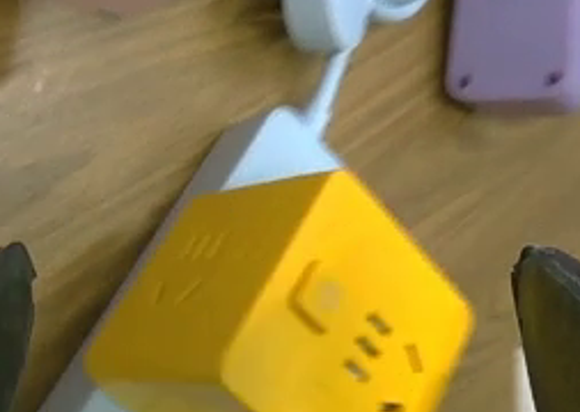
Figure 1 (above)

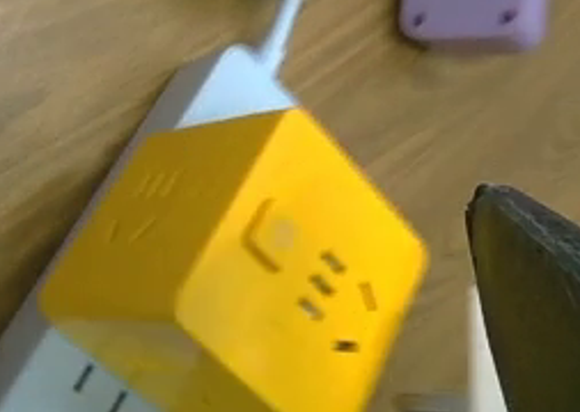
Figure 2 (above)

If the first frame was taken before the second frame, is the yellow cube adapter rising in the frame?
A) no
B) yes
B
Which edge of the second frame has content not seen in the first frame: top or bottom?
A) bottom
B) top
A
